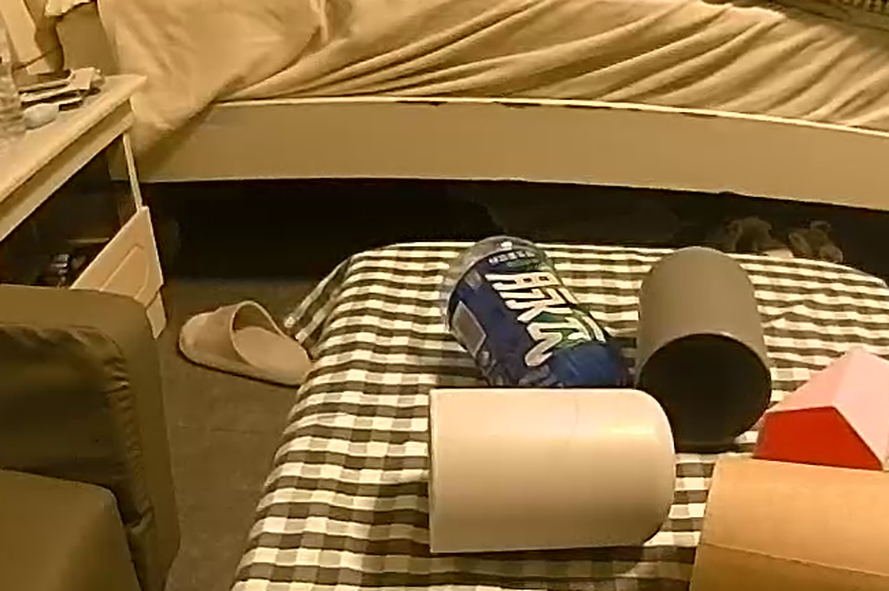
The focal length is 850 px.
> Of the brown cardboard tube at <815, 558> and the white cylinder at <526, 465>, how many sit further right in the photo than the white cylinder at <526, 465>: one or none?
one
> If the image were rotated by 180 degrees, would the brown cardboard tube lie to the left or right of the white cylinder at <526, 465>?
left
> If a level laser beam moves downward across the image from its top, which of the brown cardboard tube or the white cylinder at <526, 465> does it cross first?
the white cylinder
